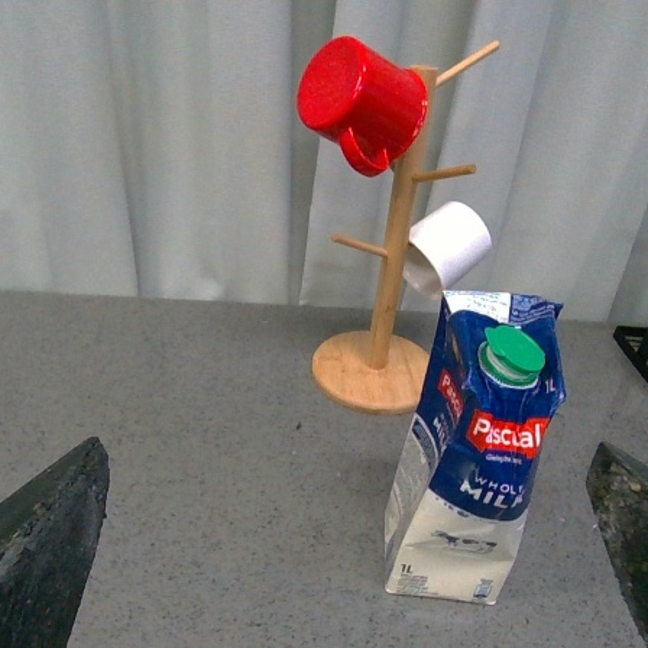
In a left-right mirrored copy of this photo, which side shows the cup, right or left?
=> Left.
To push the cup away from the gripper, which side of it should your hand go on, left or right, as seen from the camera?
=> Left.
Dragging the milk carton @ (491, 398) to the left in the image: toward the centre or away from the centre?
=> Toward the centre.
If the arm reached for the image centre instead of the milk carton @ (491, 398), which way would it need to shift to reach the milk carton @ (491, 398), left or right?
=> Right.
